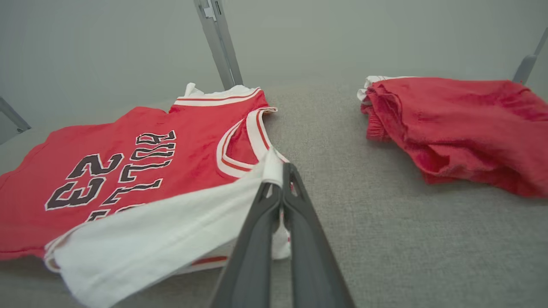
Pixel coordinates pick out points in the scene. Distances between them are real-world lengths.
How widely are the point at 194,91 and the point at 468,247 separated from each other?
16.98 inches

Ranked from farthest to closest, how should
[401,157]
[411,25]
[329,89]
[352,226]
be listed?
[411,25] → [329,89] → [401,157] → [352,226]

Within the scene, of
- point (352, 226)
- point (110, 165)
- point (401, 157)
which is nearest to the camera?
point (352, 226)

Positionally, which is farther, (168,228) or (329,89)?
(329,89)

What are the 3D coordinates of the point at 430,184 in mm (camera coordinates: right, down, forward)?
(140, 28, 187)

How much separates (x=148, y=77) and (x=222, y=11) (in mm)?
361

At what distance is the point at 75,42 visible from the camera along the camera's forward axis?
2.255 ft

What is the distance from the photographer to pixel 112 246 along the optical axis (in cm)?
11.7

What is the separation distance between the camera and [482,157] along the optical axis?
0.522 feet

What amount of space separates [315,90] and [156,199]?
0.288 m

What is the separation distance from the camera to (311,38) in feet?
2.143

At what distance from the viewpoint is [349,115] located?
0.282m

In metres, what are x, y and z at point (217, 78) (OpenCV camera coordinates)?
(-0.201, -0.267, 0.750)

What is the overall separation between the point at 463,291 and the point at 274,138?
0.212 metres

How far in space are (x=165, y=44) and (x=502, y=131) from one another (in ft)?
2.695

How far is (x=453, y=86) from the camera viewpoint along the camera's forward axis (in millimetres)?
215

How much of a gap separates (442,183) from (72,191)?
15.90 inches

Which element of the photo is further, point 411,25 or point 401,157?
point 411,25

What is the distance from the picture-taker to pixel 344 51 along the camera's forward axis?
0.669 m

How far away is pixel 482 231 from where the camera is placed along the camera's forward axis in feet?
0.500

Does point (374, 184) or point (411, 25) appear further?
point (411, 25)

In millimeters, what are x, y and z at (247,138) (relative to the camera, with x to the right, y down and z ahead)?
(-33, -18, 262)

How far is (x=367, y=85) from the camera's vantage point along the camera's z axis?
0.882 ft
